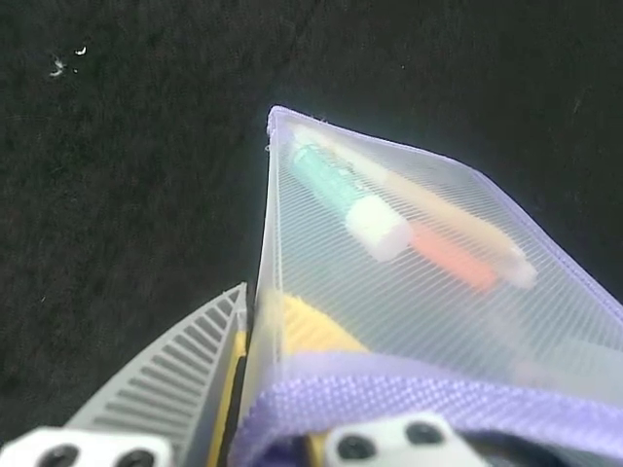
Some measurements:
Operator: Does the gap between the lens and pixel 495,18 exceed 60 cm?
Robot: Nope
Operator: Does the gap between the lens and pixel 416,77 exceed 10 cm?
Robot: Yep
Operator: Does the gap between the lens and pixel 307,16 exceed 50 cm?
Robot: Nope
Operator: Does the gap between the lens and pixel 98,79 exceed 34 cm?
Robot: Nope
Operator: Does the gap between the lens and pixel 287,441 exceed 4.8 cm?
Robot: Yep
Operator: Does the gap between the lens and pixel 590,187 exceed 20 cm?
Robot: Yep
Operator: For this image, determine the depth of pixel 130,242. Report lengths in centimeters. No need to be exact.
Robot: ~25 cm
